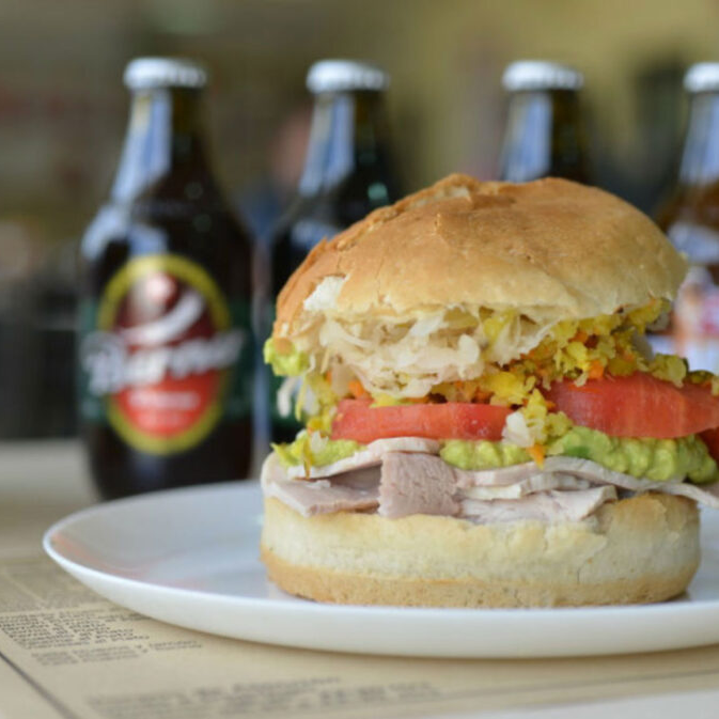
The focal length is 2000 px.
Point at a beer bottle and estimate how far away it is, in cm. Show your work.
Pixel: (163, 305)
Opposite edges: (160, 488), (167, 58)
Size in the image = √((167 − 160)² + (488 − 58)²) = 430 px
True size ≈ 16.7 cm
Depth = focal length × true size / size in the image = 2000 × 16.7 / 430 = 77.7 cm
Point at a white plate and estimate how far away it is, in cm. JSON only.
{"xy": [241, 600], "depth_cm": 52.2}
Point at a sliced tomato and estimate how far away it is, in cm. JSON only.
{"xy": [654, 411], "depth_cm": 59.5}
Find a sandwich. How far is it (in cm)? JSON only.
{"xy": [489, 408], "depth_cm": 58.8}
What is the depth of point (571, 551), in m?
0.57
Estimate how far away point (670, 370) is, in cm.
61.0
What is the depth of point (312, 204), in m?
0.82
